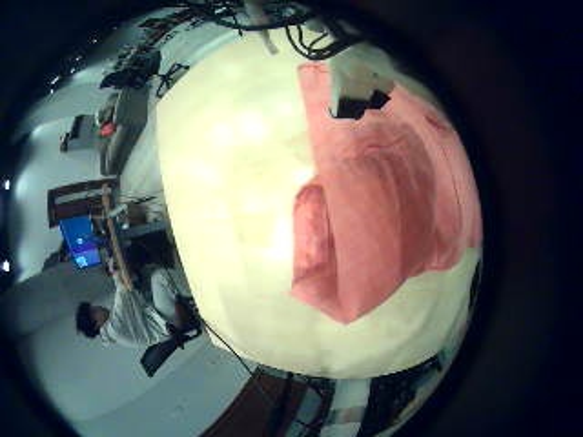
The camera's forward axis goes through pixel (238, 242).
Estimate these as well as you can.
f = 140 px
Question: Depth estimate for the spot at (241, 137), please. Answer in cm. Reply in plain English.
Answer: About 16.2cm from the camera.

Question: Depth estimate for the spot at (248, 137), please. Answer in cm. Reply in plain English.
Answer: About 15.7cm from the camera.

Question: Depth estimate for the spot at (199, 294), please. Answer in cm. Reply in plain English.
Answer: About 32.6cm from the camera.

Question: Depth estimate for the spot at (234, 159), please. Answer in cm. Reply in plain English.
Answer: About 17.8cm from the camera.

